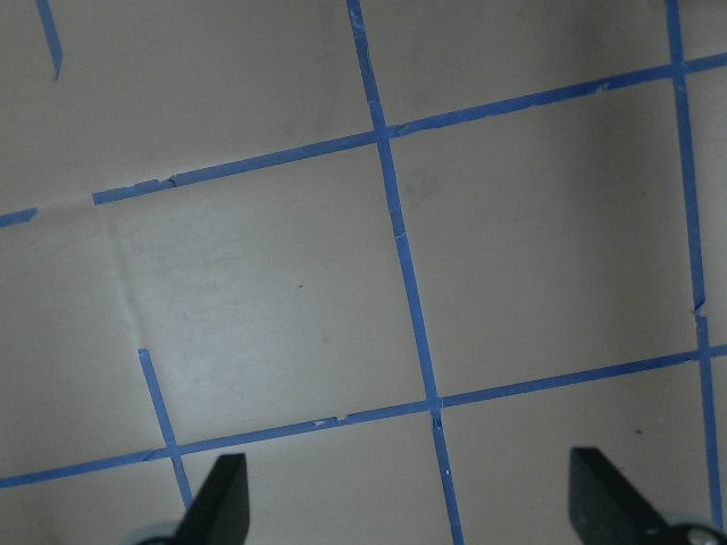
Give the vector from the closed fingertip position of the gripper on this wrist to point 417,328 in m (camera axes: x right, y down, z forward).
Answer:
(0.033, -0.008, 0.302)

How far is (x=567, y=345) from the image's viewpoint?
460 millimetres

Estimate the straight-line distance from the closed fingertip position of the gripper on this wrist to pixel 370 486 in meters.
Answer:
0.363

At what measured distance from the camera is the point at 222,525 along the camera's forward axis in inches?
4.79

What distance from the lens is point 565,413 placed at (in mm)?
473

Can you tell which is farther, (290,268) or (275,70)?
(290,268)

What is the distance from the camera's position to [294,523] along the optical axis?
0.505m

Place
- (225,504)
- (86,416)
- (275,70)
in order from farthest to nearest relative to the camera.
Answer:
(86,416) > (275,70) > (225,504)

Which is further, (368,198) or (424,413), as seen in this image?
(424,413)

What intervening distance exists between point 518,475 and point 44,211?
48.2 centimetres

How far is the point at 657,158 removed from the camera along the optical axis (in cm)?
42.6

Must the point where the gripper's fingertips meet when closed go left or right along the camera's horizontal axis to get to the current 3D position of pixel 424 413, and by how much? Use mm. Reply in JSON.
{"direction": "right", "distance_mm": 41}

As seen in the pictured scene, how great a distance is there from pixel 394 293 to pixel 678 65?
288mm

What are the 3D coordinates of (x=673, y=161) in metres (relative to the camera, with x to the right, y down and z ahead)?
(0.249, -0.090, 0.427)

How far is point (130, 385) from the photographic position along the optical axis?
0.482 meters

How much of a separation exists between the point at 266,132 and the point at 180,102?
0.074 m

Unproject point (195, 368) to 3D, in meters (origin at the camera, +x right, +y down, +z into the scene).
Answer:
(-0.153, 0.087, 0.477)

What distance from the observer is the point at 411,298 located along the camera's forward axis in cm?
45.7

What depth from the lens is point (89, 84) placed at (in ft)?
1.413

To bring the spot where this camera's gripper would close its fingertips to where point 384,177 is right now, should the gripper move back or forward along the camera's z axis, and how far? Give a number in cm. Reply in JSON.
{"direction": "forward", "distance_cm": 27.7}

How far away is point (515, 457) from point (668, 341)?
0.169 meters

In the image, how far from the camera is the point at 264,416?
19.04 inches

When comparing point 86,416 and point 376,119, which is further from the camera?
point 86,416

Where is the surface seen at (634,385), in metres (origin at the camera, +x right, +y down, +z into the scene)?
(0.237, 0.100, 0.466)

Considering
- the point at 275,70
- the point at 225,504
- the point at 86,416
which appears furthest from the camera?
the point at 86,416

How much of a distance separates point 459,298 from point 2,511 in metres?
0.490

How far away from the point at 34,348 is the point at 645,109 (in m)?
0.563
